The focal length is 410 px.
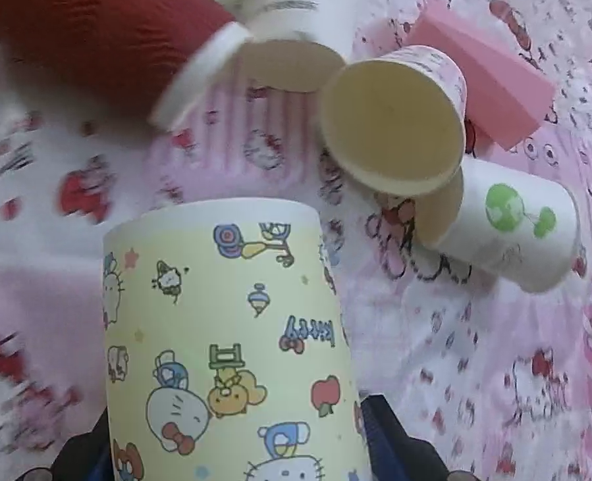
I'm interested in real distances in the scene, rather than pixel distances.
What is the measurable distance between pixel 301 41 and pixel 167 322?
0.14 m

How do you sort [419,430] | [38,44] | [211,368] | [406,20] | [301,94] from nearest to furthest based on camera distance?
[211,368]
[38,44]
[419,430]
[301,94]
[406,20]

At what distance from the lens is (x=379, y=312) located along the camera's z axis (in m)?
0.21

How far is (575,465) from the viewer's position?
22.2 centimetres

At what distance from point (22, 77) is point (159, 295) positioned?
0.18 metres

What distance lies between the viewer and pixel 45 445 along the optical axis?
0.13m

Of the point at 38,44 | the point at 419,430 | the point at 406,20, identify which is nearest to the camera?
the point at 38,44

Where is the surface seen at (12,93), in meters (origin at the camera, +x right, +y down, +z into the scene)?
(-0.140, -0.082, 0.161)

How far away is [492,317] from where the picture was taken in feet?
0.78

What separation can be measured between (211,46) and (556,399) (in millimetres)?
309

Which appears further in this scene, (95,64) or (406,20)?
(406,20)

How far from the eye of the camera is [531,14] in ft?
1.05

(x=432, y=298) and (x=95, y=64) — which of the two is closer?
(x=95, y=64)

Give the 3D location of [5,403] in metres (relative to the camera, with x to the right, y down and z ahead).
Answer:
(-0.126, 0.068, 0.133)

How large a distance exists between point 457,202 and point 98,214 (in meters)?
0.17

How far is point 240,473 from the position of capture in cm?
6.0

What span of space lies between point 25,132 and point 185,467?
178mm

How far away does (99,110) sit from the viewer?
17.5 cm

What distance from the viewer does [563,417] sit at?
0.24 metres

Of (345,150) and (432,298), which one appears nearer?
(345,150)

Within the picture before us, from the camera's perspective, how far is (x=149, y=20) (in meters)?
0.13

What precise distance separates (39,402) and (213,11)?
0.597 feet

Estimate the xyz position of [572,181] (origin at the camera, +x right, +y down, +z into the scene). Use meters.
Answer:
(0.233, -0.058, 0.281)
